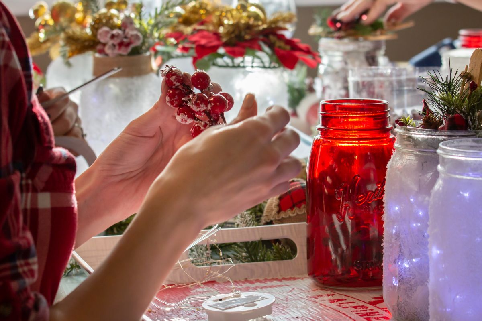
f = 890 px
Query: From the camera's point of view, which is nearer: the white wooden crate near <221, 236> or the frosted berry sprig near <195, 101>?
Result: frosted berry sprig
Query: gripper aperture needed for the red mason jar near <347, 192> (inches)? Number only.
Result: 2.7
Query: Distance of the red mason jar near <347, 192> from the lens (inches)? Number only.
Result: 31.6
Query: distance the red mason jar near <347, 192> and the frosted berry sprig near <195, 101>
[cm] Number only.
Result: 16.3
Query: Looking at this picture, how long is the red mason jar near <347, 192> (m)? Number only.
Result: 0.170
